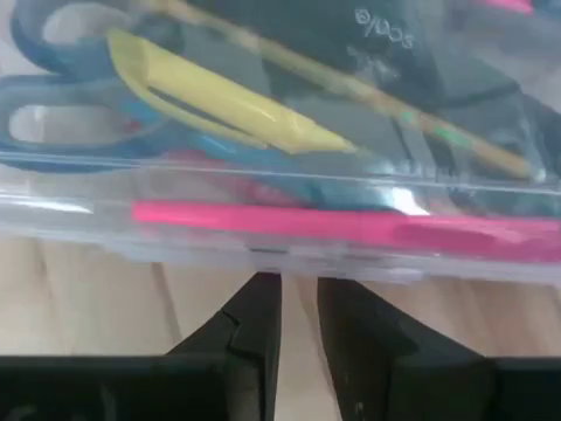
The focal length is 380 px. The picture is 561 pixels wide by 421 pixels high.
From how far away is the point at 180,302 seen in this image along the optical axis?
0.443 ft

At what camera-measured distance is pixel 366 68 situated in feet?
0.432

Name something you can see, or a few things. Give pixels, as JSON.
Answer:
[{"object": "yellow marker", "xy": [205, 94]}, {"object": "scissors", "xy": [29, 98]}, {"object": "box wall", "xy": [64, 199]}, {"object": "pink marker", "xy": [379, 228]}]

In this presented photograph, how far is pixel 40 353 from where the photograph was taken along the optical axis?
14.1 cm

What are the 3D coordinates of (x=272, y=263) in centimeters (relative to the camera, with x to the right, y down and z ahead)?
(-0.3, 1.8, 12.9)

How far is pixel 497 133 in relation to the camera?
12.7 cm

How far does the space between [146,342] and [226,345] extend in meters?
0.087

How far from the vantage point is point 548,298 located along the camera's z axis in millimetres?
124

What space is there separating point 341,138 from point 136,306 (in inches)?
3.72

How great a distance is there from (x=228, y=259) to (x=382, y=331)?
0.240ft

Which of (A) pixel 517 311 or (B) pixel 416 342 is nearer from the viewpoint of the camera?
(B) pixel 416 342

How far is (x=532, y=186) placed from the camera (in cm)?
12.5

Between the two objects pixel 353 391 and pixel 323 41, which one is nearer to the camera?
pixel 353 391

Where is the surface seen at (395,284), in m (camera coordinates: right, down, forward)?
(0.038, 0.025, 0.127)

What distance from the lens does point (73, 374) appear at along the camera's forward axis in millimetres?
34

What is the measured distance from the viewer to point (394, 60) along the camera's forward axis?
5.20 inches

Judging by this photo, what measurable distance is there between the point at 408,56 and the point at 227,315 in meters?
0.108
